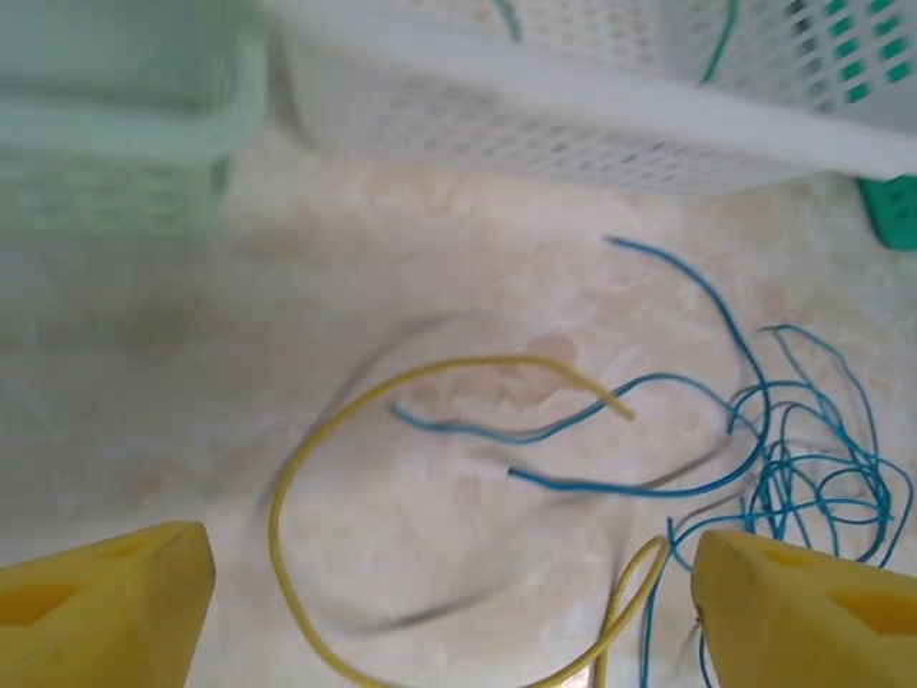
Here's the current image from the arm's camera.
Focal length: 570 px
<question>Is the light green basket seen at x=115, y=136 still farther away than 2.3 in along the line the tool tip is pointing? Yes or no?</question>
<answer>No</answer>
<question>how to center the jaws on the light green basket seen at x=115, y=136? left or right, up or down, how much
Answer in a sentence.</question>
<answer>For the TCP to aim directly at the light green basket seen at x=115, y=136, the required in-plane correction is 2.6 in to the left and 2.4 in up.</answer>
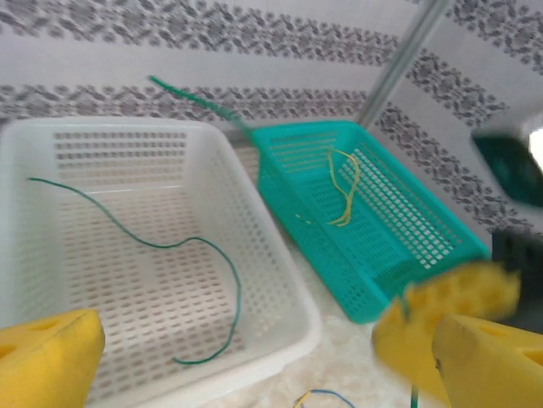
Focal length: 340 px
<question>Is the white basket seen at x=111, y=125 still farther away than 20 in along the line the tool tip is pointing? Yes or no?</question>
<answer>No</answer>
